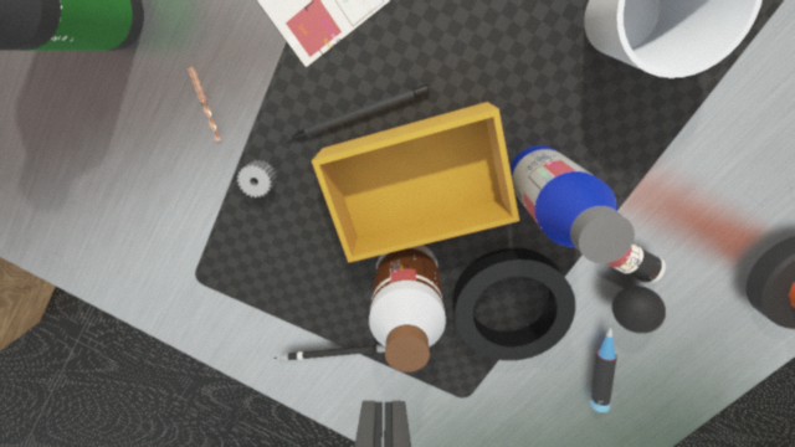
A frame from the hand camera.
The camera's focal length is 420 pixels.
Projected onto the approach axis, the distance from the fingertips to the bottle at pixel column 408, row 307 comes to 6 in.
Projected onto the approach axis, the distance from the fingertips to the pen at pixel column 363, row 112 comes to 9 in.
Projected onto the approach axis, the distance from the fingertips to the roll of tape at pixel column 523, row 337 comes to 9 in.
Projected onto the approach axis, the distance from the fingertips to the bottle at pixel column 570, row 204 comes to 5 in.
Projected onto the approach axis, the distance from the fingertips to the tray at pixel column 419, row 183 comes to 9 in.
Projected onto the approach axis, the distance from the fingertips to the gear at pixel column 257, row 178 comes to 9 in.
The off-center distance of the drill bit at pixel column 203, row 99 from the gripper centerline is 6 in to the left.
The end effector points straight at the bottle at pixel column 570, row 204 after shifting 4 in to the right and 1 in up.
